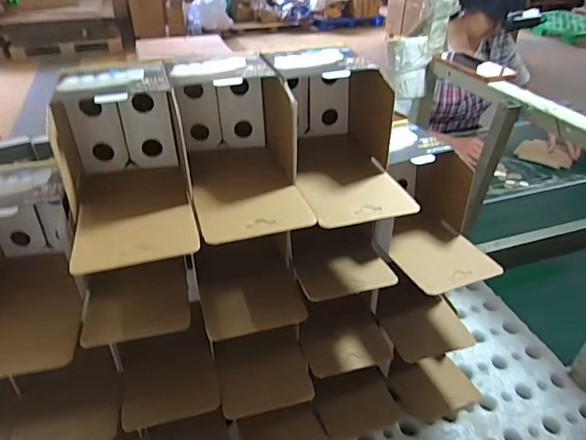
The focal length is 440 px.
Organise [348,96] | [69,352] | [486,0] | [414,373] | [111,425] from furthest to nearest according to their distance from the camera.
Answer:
[486,0] → [414,373] → [348,96] → [111,425] → [69,352]

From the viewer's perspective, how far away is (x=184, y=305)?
543 millimetres

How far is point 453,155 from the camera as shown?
0.618 m

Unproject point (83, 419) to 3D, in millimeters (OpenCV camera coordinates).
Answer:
(-264, 251, 552)

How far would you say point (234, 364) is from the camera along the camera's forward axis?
2.021 ft

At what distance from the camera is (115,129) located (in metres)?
0.549

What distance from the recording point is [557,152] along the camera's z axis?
1347mm

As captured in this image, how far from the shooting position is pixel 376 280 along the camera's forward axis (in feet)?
1.823

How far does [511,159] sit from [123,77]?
1267mm

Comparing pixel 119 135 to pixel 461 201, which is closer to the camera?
pixel 119 135

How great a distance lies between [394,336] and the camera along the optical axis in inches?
26.49

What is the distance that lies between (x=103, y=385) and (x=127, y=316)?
5.18 inches

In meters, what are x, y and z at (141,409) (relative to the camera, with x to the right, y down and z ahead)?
(-0.195, 0.244, 0.567)

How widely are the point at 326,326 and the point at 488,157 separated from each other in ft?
1.375

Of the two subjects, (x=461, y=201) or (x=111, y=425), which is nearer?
(x=111, y=425)

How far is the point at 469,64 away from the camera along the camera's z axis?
1.426m

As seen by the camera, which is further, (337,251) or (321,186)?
(337,251)

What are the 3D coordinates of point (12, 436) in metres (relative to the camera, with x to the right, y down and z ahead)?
(-0.341, 0.263, 0.534)

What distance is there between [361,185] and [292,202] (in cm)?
9.6

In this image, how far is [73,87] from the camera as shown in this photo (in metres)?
0.497

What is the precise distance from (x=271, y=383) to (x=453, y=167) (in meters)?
0.392

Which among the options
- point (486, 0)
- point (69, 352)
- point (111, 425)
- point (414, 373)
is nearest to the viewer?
point (69, 352)

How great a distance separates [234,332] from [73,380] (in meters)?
0.262
